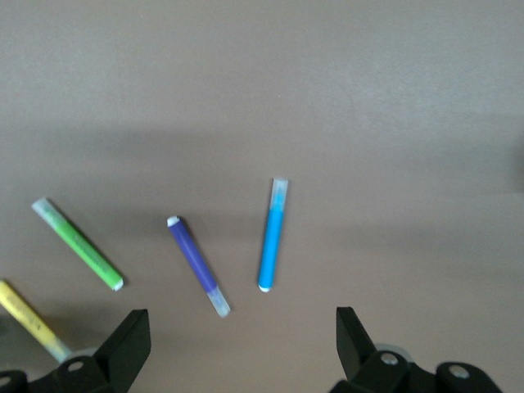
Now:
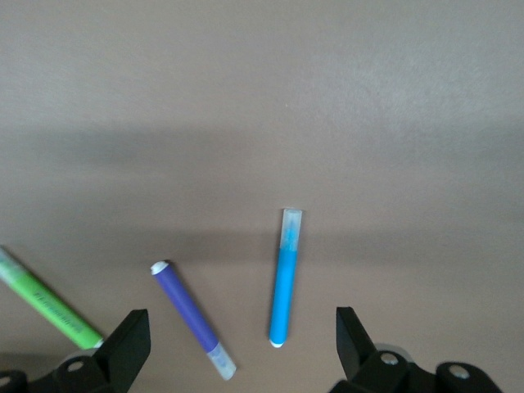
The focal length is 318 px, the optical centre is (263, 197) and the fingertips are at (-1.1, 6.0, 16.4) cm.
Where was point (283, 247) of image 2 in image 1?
[272, 208]
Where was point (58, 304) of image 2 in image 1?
[90, 249]
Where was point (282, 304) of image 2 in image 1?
[270, 255]
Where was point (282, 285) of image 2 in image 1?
[269, 240]
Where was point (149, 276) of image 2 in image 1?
[164, 227]
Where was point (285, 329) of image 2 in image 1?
[271, 277]
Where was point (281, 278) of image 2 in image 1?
[269, 234]
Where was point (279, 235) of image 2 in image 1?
[269, 199]
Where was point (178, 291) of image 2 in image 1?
[187, 241]
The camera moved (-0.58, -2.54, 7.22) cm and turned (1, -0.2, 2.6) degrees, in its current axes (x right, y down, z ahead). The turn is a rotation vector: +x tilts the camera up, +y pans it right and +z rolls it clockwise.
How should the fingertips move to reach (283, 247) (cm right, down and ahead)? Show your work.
Match in image 1: (272, 208)
Lens distortion: small
With the camera's turn undone = (272, 208) rotated by (-1, 0.2, -2.6) degrees = (274, 213)
Parallax in y = 213 - 247 = -34 px
Pixels from centre = 213 - 197 = 16 px
Depth = (focal length * move down - pixels from centre * move ahead) / parallax = (318 * (-2.54) - 16 * 7.22) / (-34) = (-807.72 - 115.52) / (-34) = -923.24 / (-34) = 27.2 cm
Right of the camera = (x - centre x) * depth / focal length = (283 - 263) * 27.2 / 318 = 1.7 cm
Down from the camera = (y - centre y) * depth / focal length = (247 - 197) * 27.2 / 318 = 4.3 cm
Offset = (right, down, depth) - fingertips = (1.7, 4.3, 27.2) - (-1.1, 6.0, 16.4) = (2.8, -1.7, 10.8) cm
Between the fingers? no
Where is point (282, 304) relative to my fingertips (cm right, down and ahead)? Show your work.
Match in image 1: (270, 255)
Lens distortion: small
With the camera's turn undone = (270, 255) rotated by (-1, 0.2, -2.6) degrees = (274, 260)
Parallax in y = 260 - 304 = -44 px
Pixels from centre = 260 - 197 = 63 px
Depth = (focal length * move down - pixels from centre * move ahead) / parallax = (318 * (-2.54) - 63 * 7.22) / (-44) = (-807.72 - 454.86) / (-44) = -1262.58 / (-44) = 28.7 cm
Right of the camera = (x - centre x) * depth / focal length = (282 - 263) * 28.7 / 318 = 1.7 cm
Down from the camera = (y - centre y) * depth / focal length = (304 - 197) * 28.7 / 318 = 9.7 cm
Offset = (right, down, depth) - fingertips = (1.7, 9.7, 28.7) - (-1.1, 6.0, 16.4) = (2.8, 3.7, 12.3) cm
Between the fingers? no
